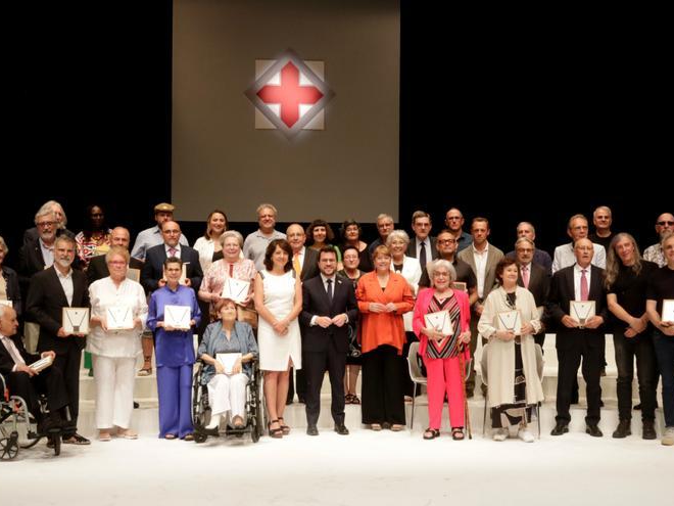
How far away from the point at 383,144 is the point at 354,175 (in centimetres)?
42

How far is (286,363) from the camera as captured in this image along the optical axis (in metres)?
6.91

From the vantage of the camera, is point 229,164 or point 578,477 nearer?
point 578,477

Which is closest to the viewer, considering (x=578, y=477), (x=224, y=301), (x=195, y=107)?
(x=578, y=477)

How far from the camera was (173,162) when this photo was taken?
30.6ft

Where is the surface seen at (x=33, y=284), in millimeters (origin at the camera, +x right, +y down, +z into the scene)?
(-2029, 211, 6414)

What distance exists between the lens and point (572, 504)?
200 inches

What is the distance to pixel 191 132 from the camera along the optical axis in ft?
30.5

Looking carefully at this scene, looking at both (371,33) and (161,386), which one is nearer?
(161,386)

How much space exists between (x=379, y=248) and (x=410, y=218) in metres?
2.97

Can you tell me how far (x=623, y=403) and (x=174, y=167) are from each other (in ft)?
15.7

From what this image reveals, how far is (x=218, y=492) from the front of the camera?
532 centimetres

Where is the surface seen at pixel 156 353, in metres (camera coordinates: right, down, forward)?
(-1.28, 0.71, 6.80)

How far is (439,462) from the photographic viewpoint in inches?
239

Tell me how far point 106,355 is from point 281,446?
53.7 inches

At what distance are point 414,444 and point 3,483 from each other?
106 inches

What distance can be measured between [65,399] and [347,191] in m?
4.08

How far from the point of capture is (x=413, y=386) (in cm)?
748

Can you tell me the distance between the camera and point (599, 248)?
7.49 m

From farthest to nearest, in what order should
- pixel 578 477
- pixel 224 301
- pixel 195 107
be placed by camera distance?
pixel 195 107, pixel 224 301, pixel 578 477

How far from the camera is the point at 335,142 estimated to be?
31.2 ft

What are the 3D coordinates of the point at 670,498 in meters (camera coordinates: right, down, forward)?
(1.81, 1.33, 5.22)

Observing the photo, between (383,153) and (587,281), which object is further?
(383,153)
